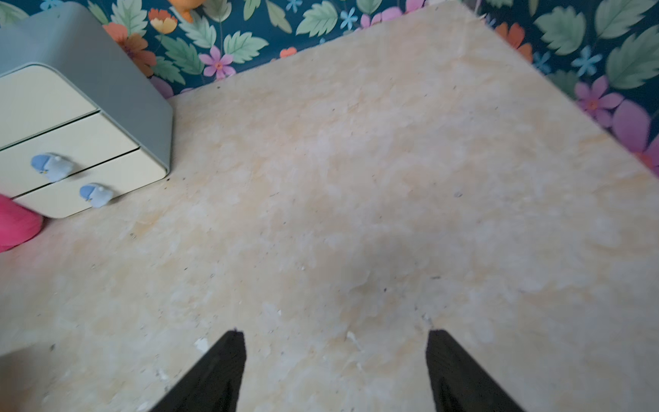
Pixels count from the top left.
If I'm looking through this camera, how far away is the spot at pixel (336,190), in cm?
Somewhere near 29.7 cm.

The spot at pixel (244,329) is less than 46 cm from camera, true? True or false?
true

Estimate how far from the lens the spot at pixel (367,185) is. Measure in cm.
Looks like 29.2 cm.

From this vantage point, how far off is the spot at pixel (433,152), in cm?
Somewhere near 29.6 cm.

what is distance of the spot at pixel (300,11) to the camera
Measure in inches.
Its depth is about 16.6 in.

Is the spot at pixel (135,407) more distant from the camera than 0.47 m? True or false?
false

